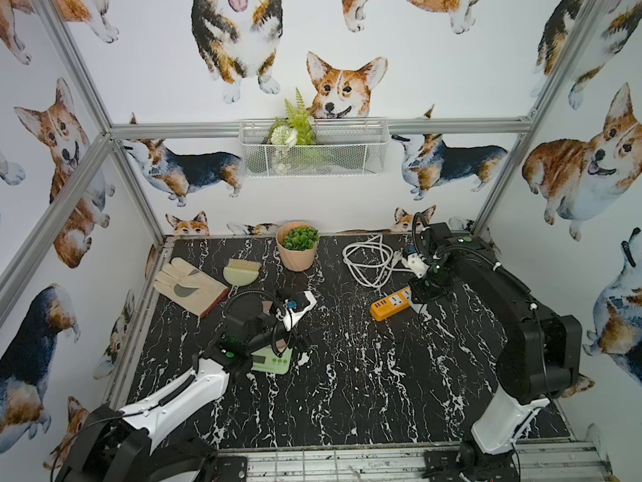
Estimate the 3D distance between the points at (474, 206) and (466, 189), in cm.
8.8
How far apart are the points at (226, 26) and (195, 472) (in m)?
0.954
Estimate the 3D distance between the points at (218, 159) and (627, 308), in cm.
108.6
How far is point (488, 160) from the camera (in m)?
1.061
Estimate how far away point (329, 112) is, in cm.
93.5
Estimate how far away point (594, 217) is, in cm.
78.9
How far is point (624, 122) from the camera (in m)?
0.711
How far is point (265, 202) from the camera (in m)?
1.175
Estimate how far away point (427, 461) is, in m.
0.765
